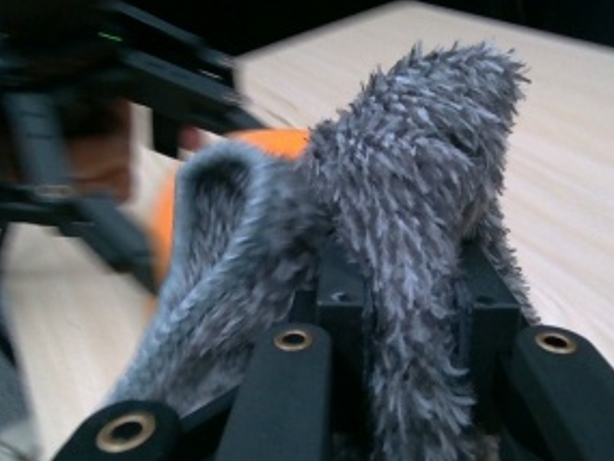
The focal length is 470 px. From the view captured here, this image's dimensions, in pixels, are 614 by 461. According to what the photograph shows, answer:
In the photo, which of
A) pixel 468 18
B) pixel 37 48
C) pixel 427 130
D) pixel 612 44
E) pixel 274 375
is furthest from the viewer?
pixel 612 44

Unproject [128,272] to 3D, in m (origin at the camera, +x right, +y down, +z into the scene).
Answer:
(-0.056, 0.013, 0.154)

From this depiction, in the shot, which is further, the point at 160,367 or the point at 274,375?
the point at 160,367

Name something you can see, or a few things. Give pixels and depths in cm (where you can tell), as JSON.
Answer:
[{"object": "ball", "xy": [272, 143]}, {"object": "cloth", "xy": [412, 166], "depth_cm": 8.0}]

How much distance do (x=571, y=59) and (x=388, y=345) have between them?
20.94 inches

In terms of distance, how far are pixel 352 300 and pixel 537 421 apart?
3.1 cm

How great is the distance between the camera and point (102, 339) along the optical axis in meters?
0.291

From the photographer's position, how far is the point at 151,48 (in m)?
0.216

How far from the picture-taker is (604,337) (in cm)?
23.0

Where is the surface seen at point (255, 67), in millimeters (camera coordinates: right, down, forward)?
(-63, -205, 596)

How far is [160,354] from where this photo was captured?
94 mm

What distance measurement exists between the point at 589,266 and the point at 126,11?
278mm

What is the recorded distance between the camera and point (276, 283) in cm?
9.0

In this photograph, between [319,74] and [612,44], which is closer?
[319,74]

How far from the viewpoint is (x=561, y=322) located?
241 millimetres

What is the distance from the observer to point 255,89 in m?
0.541

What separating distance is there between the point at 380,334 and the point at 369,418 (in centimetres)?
1.3

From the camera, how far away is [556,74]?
1.510 feet
